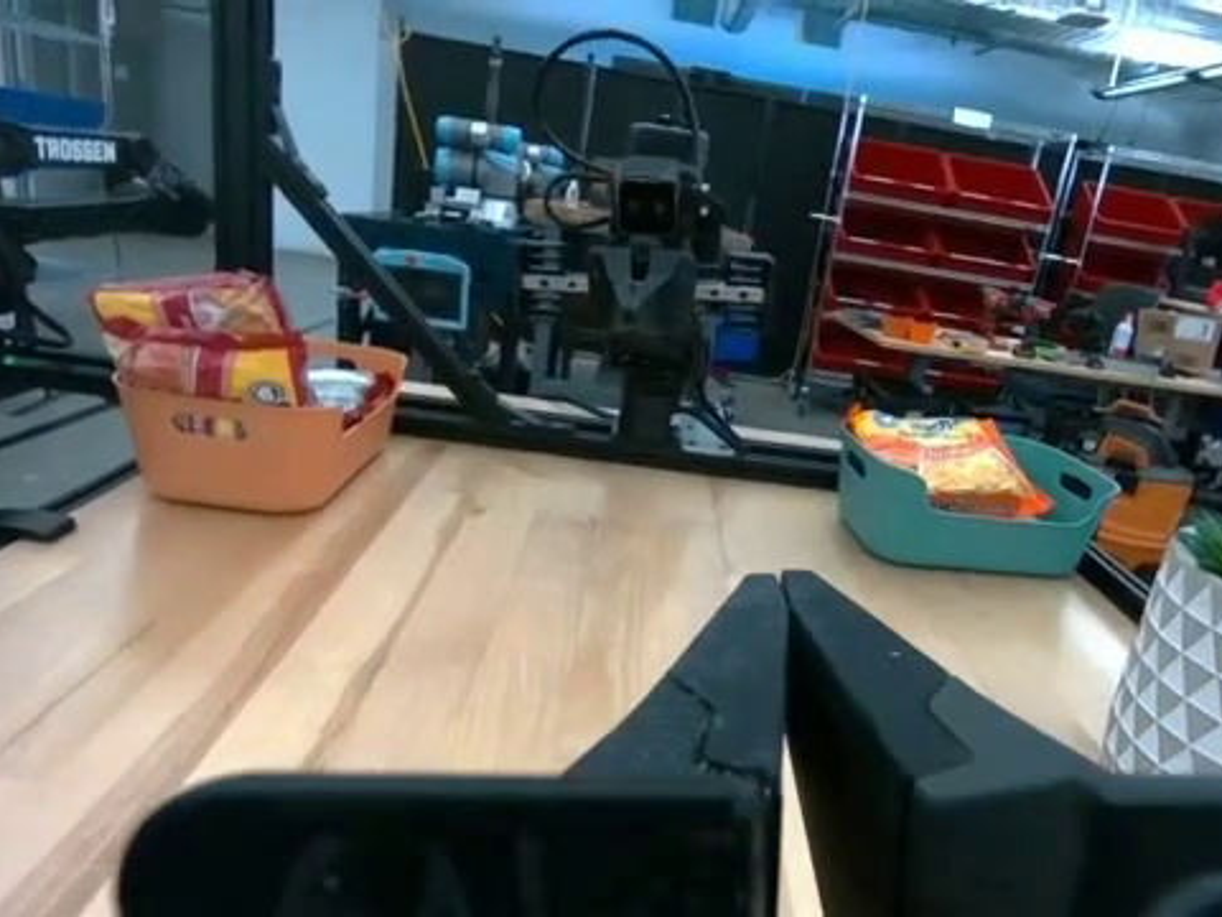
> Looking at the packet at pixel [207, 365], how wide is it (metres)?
I'd estimate 0.039 m.
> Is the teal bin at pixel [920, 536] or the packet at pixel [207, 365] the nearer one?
The packet is in front.
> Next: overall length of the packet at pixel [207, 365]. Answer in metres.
Roughly 0.104 m at its longest.
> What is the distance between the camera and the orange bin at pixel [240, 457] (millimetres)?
Somewhere near 517 mm.
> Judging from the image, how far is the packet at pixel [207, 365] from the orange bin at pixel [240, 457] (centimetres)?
My estimate is 6.4 cm.
